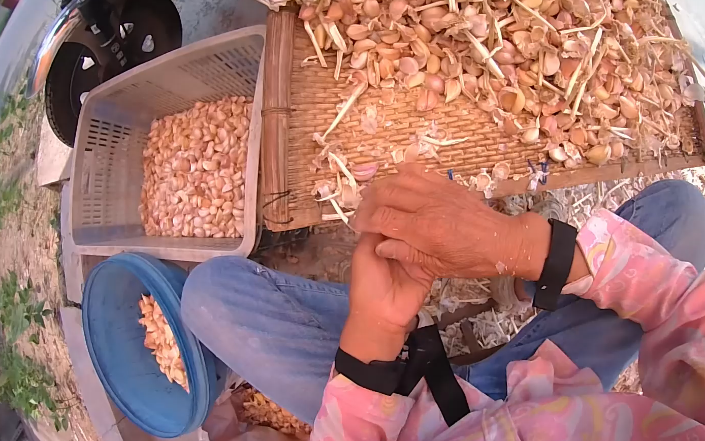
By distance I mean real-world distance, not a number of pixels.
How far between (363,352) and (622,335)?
285 millimetres

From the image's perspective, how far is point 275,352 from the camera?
328 mm

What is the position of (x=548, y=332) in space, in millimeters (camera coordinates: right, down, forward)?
(228, 129, 297)

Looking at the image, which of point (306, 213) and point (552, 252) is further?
point (306, 213)

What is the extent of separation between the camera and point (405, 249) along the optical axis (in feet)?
0.79

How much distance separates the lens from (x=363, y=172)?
1.157 ft

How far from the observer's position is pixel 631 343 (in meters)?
0.22

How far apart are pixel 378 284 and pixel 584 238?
18.2 cm

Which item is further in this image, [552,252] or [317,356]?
[317,356]

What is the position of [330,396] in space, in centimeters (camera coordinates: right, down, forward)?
(-2.6, 16.3, 26.0)

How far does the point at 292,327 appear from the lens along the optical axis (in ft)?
1.15

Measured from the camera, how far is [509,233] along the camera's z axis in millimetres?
225

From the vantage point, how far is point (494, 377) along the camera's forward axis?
0.956 feet

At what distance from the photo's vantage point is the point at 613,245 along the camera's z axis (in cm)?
19.1

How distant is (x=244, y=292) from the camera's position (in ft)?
1.15

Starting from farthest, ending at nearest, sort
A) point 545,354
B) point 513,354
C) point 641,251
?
point 513,354 > point 545,354 > point 641,251

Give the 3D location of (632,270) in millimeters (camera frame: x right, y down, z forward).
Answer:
(223, 34, 173)

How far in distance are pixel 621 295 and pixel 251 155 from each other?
442 millimetres

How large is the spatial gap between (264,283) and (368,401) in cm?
19.5

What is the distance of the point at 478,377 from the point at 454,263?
180 mm

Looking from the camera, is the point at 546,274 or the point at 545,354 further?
the point at 545,354

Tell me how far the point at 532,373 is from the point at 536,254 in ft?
0.44

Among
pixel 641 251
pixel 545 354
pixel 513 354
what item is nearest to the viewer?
pixel 641 251
